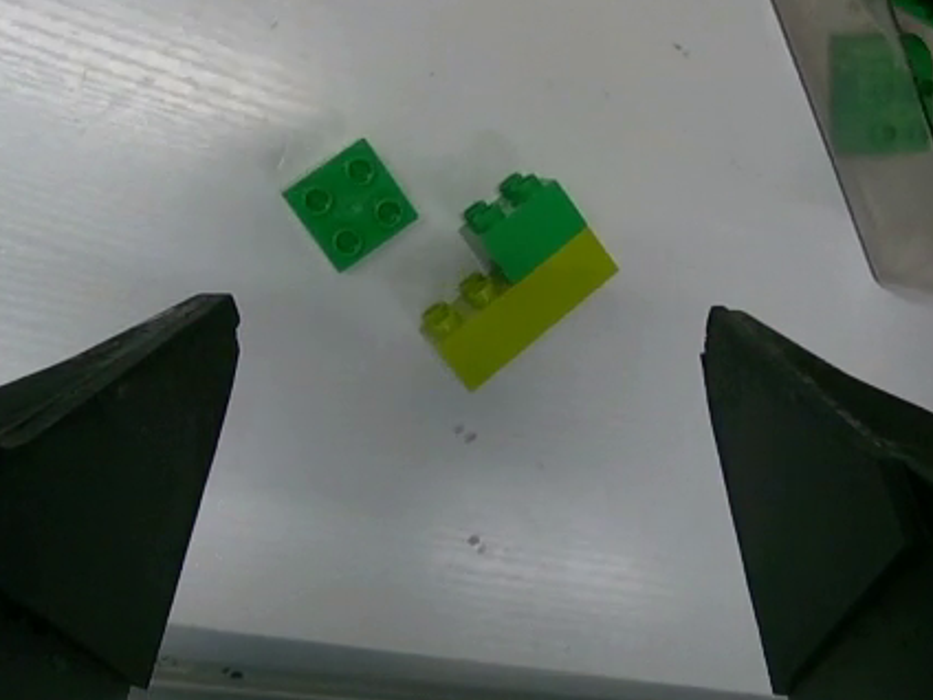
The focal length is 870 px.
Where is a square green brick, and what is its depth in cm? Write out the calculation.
Position in the image: (348, 203)
Edges: (322, 163), (380, 246)
Span in the image = sqrt((380 - 322)^2 + (246 - 163)^2) = 101 px
Actual span ≈ 3.2 cm
Distance from the camera = focal length * actual span / span in the image = 870 * 3.2 / 101 = 27.6 cm
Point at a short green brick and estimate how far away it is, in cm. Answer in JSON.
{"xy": [520, 225], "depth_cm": 27.5}
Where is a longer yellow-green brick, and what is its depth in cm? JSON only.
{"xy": [535, 307], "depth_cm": 27.8}
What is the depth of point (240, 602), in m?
0.29
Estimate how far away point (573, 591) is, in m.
0.32
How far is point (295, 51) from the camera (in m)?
0.28
